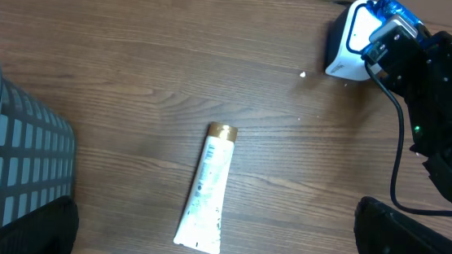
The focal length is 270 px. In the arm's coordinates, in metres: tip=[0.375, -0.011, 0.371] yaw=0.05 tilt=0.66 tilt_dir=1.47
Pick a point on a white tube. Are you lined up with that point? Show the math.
White tube: pixel (197, 235)
Spot straight below the gripper: (186, 177)
Error right in the picture ~ 0.020 m
Error up in the picture ~ -0.092 m
Picture right, in the arm's axes = (cos(yaw), sin(yaw)) = (cos(0.05), sin(0.05)) = (0.999, 0.050)
Picture up, in the arm's axes = (-sin(yaw), cos(yaw)) = (-0.050, 0.999)
Move = error right * picture right + error up * picture up = 0.020 * (0.999, 0.050) + (-0.092) * (-0.050, 0.999) = (0.025, -0.091) m
Target = tip + move = (0.375, -0.011) + (0.025, -0.091) = (0.400, -0.102) m
Length of the move = sqrt(0.025**2 + (-0.091)**2) = 0.094 m
Lined up (within 0.02 m)? 0.094 >= 0.02, so no
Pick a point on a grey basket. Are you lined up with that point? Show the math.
Grey basket: pixel (12, 138)
Spot straight below the gripper: (186, 177)
Error right in the picture ~ -0.165 m
Error up in the picture ~ 0.040 m
Picture right, in the arm's axes = (cos(yaw), sin(yaw)) = (cos(0.05), sin(0.05)) = (0.999, 0.050)
Picture up, in the arm's axes = (-sin(yaw), cos(yaw)) = (-0.050, 0.999)
Move = error right * picture right + error up * picture up = -0.165 * (0.999, 0.050) + 0.040 * (-0.050, 0.999) = (-0.167, 0.032) m
Target = tip + move = (0.375, -0.011) + (-0.167, 0.032) = (0.208, 0.021) m
Length of the move = sqrt((-0.167)**2 + 0.032**2) = 0.170 m
Lined up (within 0.02 m)? 0.170 >= 0.02, so no
